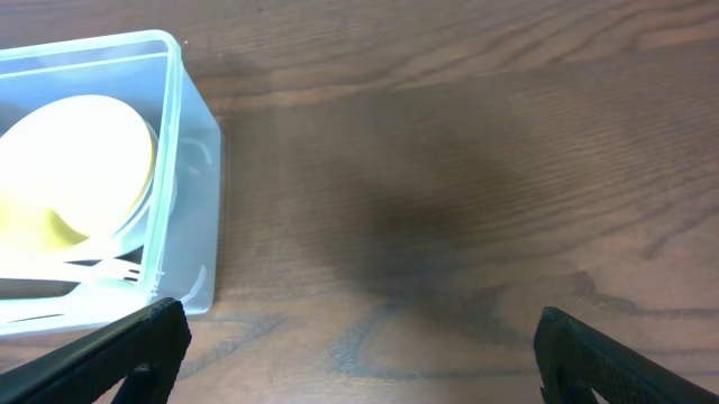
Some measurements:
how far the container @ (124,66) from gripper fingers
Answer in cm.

25.8

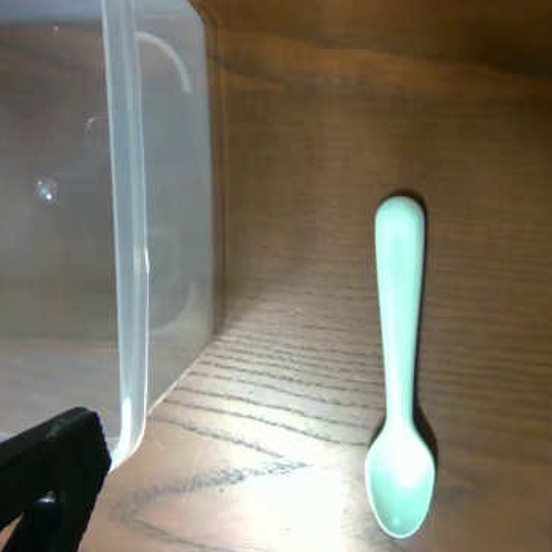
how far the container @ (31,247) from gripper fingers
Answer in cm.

22.8

